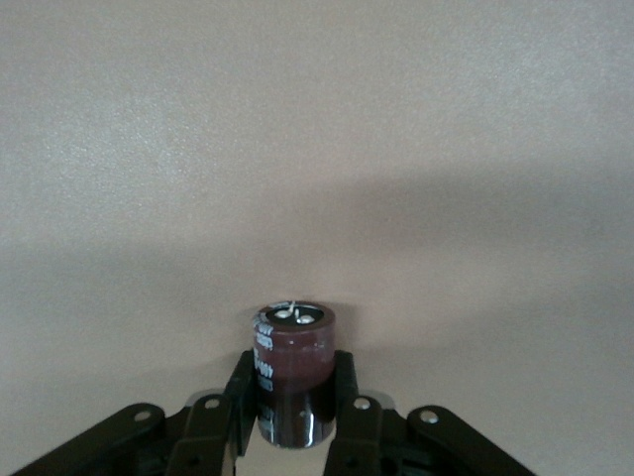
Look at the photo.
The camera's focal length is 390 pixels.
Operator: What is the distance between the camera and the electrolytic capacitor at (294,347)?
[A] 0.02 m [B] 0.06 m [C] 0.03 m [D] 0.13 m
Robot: D
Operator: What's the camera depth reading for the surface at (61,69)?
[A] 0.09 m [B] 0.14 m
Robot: B
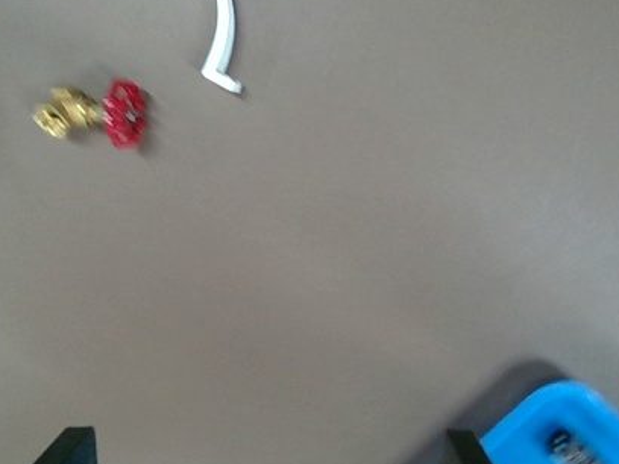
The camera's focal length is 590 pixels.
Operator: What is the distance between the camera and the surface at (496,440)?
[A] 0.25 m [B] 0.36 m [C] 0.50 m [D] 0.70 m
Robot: C
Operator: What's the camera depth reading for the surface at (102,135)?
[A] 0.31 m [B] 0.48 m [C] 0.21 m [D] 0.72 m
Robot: B
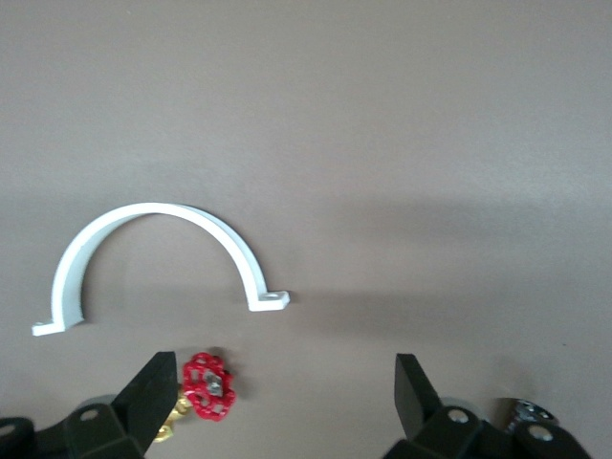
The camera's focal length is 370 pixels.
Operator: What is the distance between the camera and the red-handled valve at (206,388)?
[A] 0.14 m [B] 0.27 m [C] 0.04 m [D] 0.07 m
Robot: B
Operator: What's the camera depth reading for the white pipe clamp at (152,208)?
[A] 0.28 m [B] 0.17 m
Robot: A
